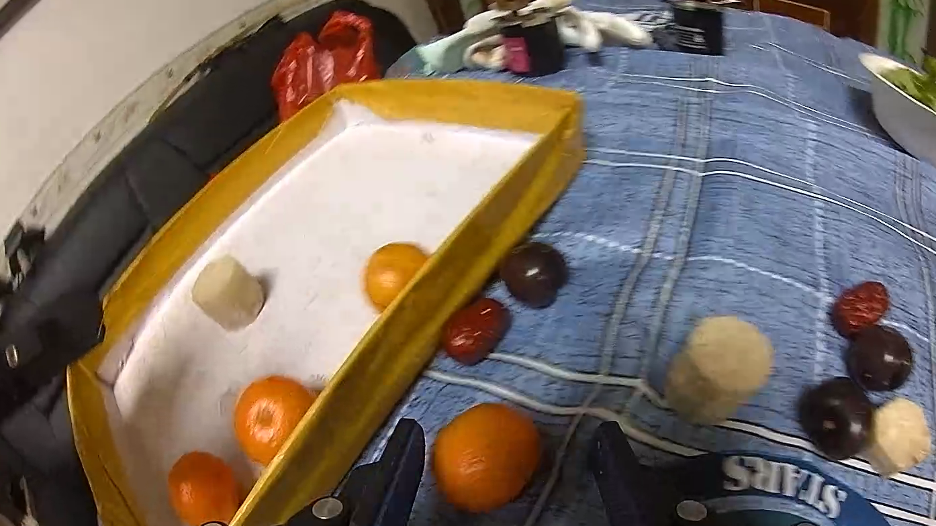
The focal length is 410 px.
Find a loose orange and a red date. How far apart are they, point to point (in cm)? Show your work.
Loose orange: pixel (487, 457), depth ~ 11.0 cm
Red date: pixel (475, 329), depth ~ 15.6 cm
Difference in the image plane ~ 3.5 cm
Depth difference = 15.6 - 11.0 = 4.6 cm
Total distance = sqrt(difference in the image plane**2 + depth difference**2) = sqrt(3.5**2 + 4.6**2) = 5.8 cm
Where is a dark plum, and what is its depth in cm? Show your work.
Location: (534, 274)
Opposite edges: (516, 300), (553, 246)
Size in the image = sqrt((553 - 516)**2 + (300 - 246)**2) = 65 px
Real size ~ 2.7 cm
Depth = focal length * real size / size in the image = 410 * 2.7 / 65 = 17.0 cm
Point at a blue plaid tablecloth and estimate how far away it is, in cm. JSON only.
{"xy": [747, 208], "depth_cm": 17.7}
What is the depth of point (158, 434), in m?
0.167
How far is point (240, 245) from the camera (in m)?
0.249
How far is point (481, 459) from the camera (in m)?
0.110
